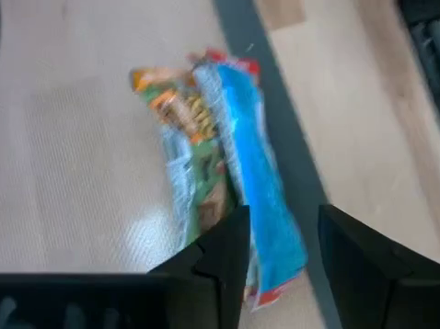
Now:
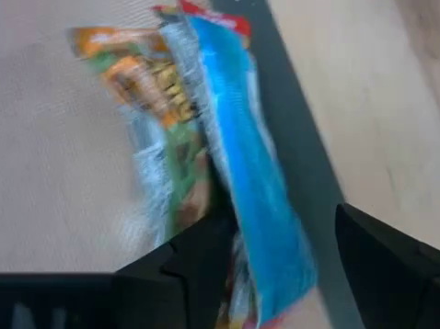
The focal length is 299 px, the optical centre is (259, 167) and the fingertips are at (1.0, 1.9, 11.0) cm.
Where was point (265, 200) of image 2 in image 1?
[266, 199]
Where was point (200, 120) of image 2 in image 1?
[220, 139]
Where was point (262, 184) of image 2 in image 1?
[265, 186]
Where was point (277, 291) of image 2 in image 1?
[274, 269]
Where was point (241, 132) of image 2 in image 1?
[250, 148]
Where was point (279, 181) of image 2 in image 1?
[277, 184]
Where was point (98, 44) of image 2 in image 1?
[147, 81]
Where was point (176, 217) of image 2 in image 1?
[198, 211]
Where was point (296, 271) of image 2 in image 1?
[289, 255]
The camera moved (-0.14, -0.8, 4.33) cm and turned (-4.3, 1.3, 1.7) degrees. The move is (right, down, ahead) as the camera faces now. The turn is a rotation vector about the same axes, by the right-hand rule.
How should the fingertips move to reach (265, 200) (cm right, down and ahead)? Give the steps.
In image 1: (266, 199)
Lens distortion: small
With the camera's turn undone = (266, 199) rotated by (4.3, -1.3, -1.7) degrees = (260, 176)
Disparity in y = 176 - 200 = -24 px
Pixels from centre = 176 - 167 = 9 px
Depth = (focal length * move down - pixels from centre * move ahead) / disparity = (299 * (-0.8) - 9 * 4.33) / (-24) = (-239.2 - 38.97) / (-24) = -278.17 / (-24) = 11.6 cm
Right of the camera = (x - centre x) * depth / focal length = (265 - 259) * 11.6 / 299 = 0.2 cm
Down from the camera = (y - centre y) * depth / focal length = (200 - 167) * 11.6 / 299 = 1.3 cm
Offset = (right, down, depth) - fingertips = (0.2, 1.3, 11.6) - (1.0, 1.9, 11.0) = (-0.8, -0.6, 0.6) cm
Between the fingers? maybe
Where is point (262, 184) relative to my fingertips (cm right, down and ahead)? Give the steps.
In image 1: (265, 186)
Lens distortion: small
With the camera's turn undone = (265, 186) rotated by (4.3, -1.3, -1.7) degrees = (258, 163)
Disparity in y = 163 - 184 = -21 px
Pixels from centre = 163 - 167 = -4 px
Depth = (focal length * move down - pixels from centre * move ahead) / disparity = (299 * (-0.8) - (-4) * 4.33) / (-21) = (-239.2 - (-17.32)) / (-21) = -221.88 / (-21) = 10.6 cm
Right of the camera = (x - centre x) * depth / focal length = (262 - 259) * 10.6 / 299 = 0.1 cm
Down from the camera = (y - centre y) * depth / focal length = (184 - 167) * 10.6 / 299 = 0.6 cm
Offset = (right, down, depth) - fingertips = (0.1, 0.6, 10.6) - (1.0, 1.9, 11.0) = (-0.9, -1.3, -0.4) cm
Between the fingers? maybe
